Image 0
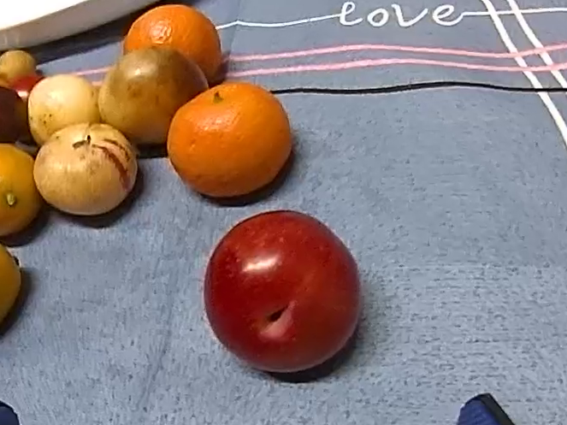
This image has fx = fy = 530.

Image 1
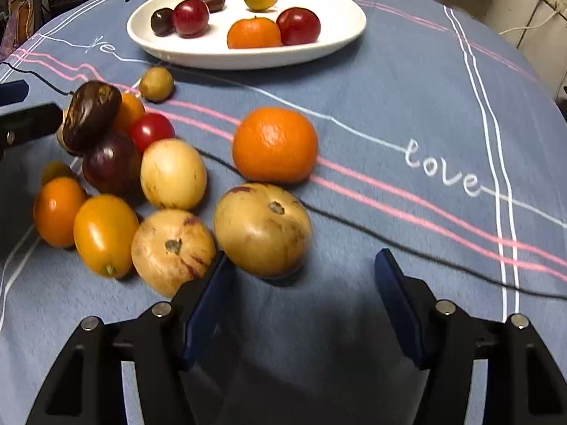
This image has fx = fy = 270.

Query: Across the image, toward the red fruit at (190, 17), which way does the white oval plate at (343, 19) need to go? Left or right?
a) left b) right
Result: a
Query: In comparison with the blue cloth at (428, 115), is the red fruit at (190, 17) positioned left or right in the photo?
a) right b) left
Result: b
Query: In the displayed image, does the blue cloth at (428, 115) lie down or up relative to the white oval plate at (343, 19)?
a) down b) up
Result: a
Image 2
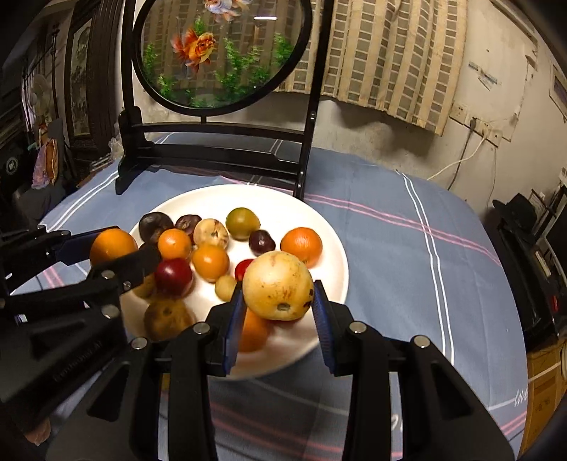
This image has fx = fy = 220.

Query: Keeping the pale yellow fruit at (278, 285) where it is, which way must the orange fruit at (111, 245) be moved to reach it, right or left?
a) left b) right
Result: b
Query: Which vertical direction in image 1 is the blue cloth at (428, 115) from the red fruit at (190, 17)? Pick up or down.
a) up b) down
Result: b
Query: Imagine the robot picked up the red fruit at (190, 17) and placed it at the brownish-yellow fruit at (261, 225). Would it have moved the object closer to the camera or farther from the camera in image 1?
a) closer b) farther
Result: a
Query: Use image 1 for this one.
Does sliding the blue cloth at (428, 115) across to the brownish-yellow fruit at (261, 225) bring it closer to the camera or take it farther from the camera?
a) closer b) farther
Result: a
